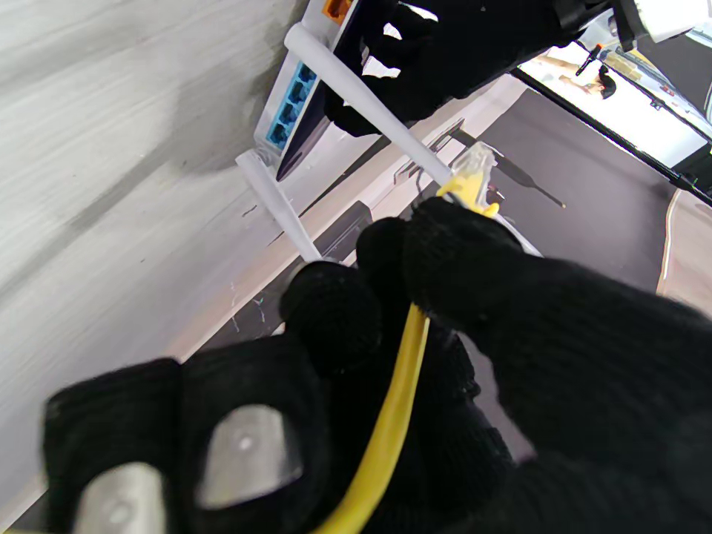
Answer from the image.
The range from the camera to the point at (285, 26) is 0.249 m.
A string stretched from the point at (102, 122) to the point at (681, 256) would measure 0.956 m.
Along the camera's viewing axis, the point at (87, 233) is 0.225 m out.
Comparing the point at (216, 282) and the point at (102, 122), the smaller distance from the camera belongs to the point at (102, 122).
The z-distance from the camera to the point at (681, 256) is 0.758 m.
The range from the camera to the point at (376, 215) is 0.614 m.
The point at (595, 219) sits 0.747 m from the camera.
